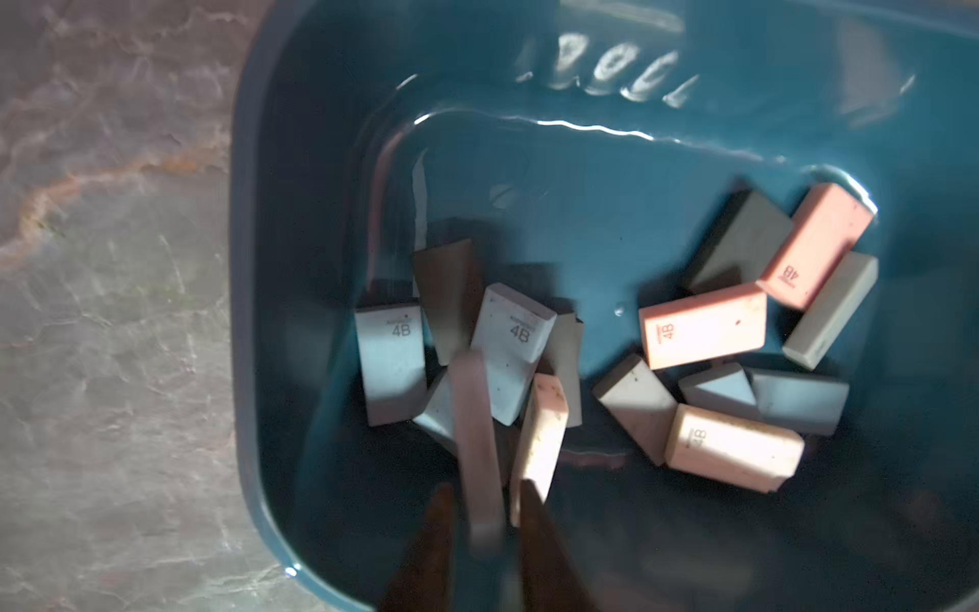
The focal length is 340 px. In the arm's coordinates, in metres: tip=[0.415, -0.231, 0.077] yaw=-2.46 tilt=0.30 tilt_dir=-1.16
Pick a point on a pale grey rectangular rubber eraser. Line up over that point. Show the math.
Pale grey rectangular rubber eraser: pixel (851, 281)
Where the gripper would land: (485, 491)
Offset right in the image ≈ 0.152 m
Offset up in the image ≈ 0.049 m
Image right, in the arm's axes = (cos(yaw), sin(yaw)) = (cos(-2.46), sin(-2.46)) = (-0.777, -0.630)
Image up, in the arm's axes = (-sin(yaw), cos(yaw)) = (0.630, -0.777)
Move = offset right × image right + offset up × image up = 0.152 × (-0.777, -0.630) + 0.049 × (0.630, -0.777) = (-0.087, -0.134) m
New position = tip + move = (0.415, -0.231) + (-0.087, -0.134) = (0.328, -0.365) m
Distance to move = √((-0.087)² + (-0.134)²) = 0.160 m
Lined up before the move (within 0.02 m)? 0.160 ≥ 0.02, so no
